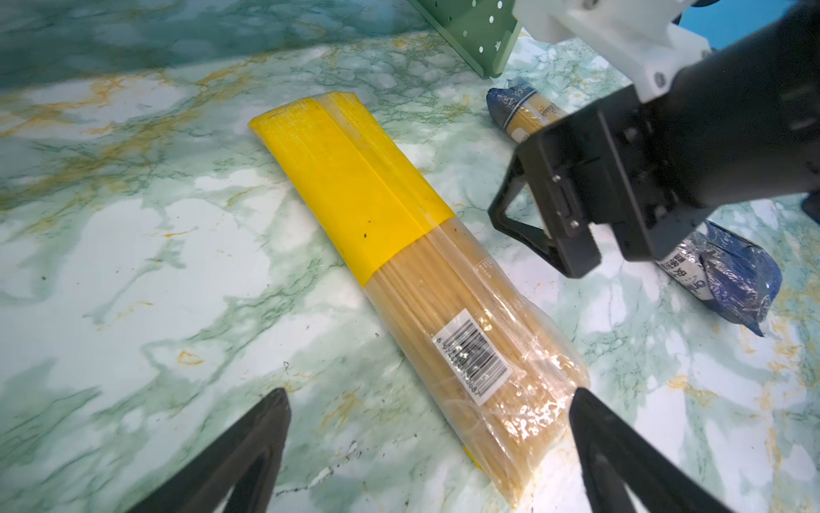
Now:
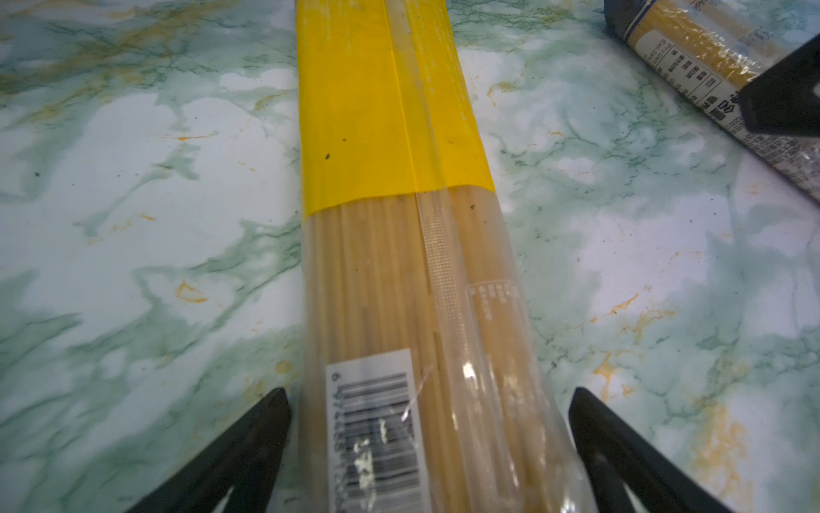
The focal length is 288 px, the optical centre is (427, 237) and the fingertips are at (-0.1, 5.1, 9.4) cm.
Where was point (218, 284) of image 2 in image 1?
[210, 348]
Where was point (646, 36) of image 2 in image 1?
[516, 130]
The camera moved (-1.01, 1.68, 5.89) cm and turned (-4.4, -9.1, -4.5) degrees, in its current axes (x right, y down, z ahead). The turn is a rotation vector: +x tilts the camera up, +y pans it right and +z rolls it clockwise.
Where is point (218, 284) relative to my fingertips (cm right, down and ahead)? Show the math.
Same point in image 1: (210, 348)
Lens distortion: small
Without the rotation = (210, 348) rotated by (4.4, 9.1, 4.5) degrees = (272, 300)
Parallax in x = 272 − 218 = 54 px
Pixels from centre = 272 − 427 = -155 px
Depth = (focal length × move right − pixels from centre × move ahead) ÷ parallax = (288 × (-1.01) − (-155) × 5.89) ÷ 54 = (-290.88 − (-912.95)) ÷ 54 = 622.07 ÷ 54 = 11.5 cm
Right of the camera ≈ -8.5 cm
Down from the camera ≈ 1.7 cm
Offset = (right, down, depth) − fingertips = (-8.5, 1.7, 11.5) − (-0.1, 5.1, 9.4) = (-8.4, -3.4, 2.1) cm
Between the fingers? no
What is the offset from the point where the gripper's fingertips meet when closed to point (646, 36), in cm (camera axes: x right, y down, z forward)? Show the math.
Same point in image 1: (516, 130)
Lens distortion: small
Without the rotation = (516, 130) rotated by (4.4, 9.1, 4.5) degrees = (583, 106)
Parallax in y = 106 − 36 = 70 px
Pixels from centre = 106 − 237 = -131 px
Depth = (focal length × move down − pixels from centre × move ahead) ÷ parallax = (288 × 1.68 − (-131) × 5.89) ÷ 70 = (483.84 − (-771.59)) ÷ 70 = 1255.43 ÷ 70 = 17.9 cm
Right of the camera ≈ 13.6 cm
Down from the camera ≈ -11.7 cm
Offset = (right, down, depth) − fingertips = (13.6, -11.7, 17.9) − (-0.1, 5.1, 9.4) = (13.7, -16.8, 8.5) cm
Between the fingers? no
